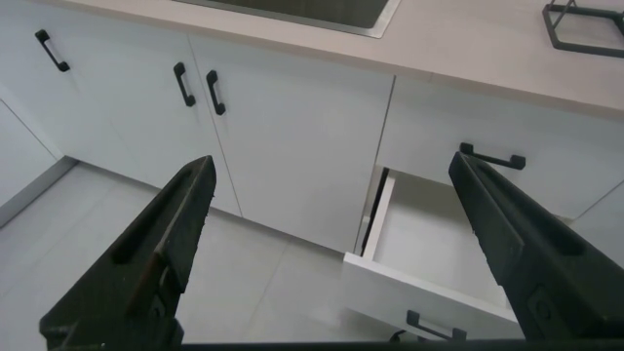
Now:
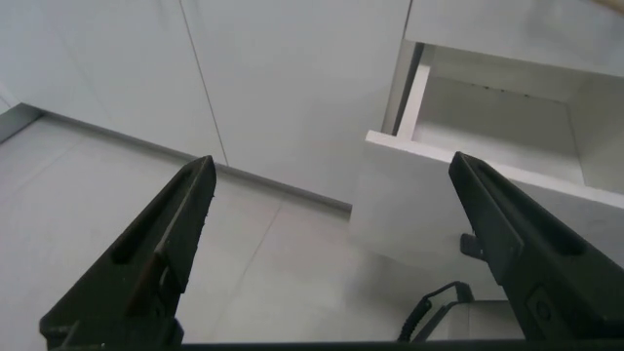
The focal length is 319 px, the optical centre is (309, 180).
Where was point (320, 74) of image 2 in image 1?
[317, 177]
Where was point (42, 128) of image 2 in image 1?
[80, 173]
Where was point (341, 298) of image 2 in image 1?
[333, 328]
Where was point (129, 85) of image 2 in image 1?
[164, 158]
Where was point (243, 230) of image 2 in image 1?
[255, 270]
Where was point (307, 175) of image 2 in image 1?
[307, 232]
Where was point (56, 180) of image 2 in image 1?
[98, 224]
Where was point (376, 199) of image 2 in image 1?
[354, 286]
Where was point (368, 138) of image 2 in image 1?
[346, 259]
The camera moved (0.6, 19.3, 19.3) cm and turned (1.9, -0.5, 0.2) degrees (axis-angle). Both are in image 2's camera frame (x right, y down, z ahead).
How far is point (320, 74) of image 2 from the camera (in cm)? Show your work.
In image 1: (317, 177)
Lens distortion: small
Corrected for the turn = (317, 177) rotated by (-1.9, 0.5, -0.2) degrees = (320, 188)
Parallax in y = 188 - 74 = 114 px
Pixels from centre = 188 - 180 = 8 px
Depth = (focal length × move down - pixels from centre × move ahead) / parallax = (319 × 19.3 - 8 × 19.3) / 114 = (6156.7 - 154.4) / 114 = 6002.3 / 114 = 52.7 cm
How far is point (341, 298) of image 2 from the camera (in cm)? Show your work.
In image 1: (333, 328)
Lens distortion: small
Corrected for the turn = (333, 328) rotated by (-1.9, 0.5, -0.2) degrees = (337, 341)
Parallax in y = 341 - 298 = 43 px
Pixels from centre = 341 - 180 = 161 px
Depth = (focal length × move down - pixels from centre × move ahead) / parallax = (319 × 19.3 - 161 × 19.3) / 43 = (6156.7 - 3107.3) / 43 = 3049.4 / 43 = 70.9 cm
